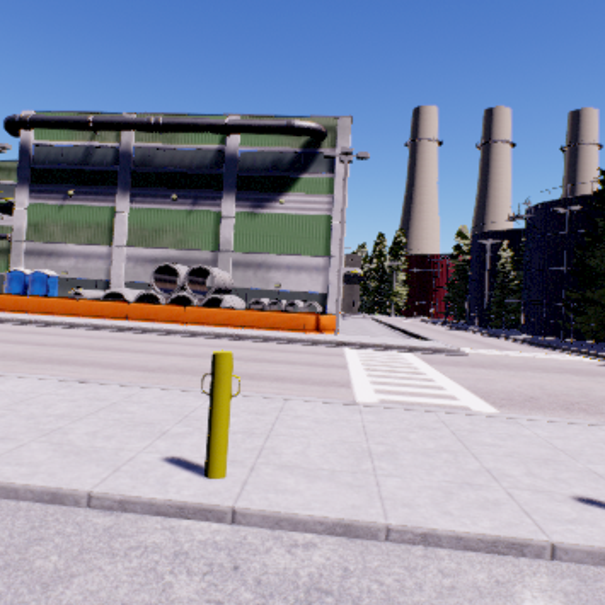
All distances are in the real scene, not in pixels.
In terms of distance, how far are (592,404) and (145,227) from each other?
1298 inches

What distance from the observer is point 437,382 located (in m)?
15.3

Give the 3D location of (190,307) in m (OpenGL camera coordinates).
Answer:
(-6.36, -0.20, -29.94)

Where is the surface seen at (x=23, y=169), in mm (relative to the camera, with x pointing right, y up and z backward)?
(-21401, 10203, -39745)

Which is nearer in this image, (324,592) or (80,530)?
(324,592)

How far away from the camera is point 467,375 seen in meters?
17.4

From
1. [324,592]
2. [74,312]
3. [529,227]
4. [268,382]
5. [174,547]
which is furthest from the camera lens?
[529,227]

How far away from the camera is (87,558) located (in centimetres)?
379

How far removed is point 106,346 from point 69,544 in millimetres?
15458

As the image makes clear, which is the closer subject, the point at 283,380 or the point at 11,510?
the point at 11,510

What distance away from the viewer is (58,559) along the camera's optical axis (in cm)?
373

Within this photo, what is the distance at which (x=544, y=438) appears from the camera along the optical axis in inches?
316

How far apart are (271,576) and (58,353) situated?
1393 centimetres

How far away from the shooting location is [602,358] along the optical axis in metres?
27.9

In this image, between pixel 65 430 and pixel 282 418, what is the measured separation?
300cm

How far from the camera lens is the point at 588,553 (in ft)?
14.5

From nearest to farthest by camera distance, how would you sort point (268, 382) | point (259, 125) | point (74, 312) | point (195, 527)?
point (195, 527)
point (268, 382)
point (74, 312)
point (259, 125)

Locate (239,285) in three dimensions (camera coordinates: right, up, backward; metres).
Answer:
(-4.71, 1.34, -39.09)

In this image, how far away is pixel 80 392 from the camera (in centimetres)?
883

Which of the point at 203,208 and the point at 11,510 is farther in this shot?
the point at 203,208

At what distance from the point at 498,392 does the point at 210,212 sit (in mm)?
29064

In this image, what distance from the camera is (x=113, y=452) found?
5.76 m

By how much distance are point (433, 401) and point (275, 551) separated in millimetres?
8540
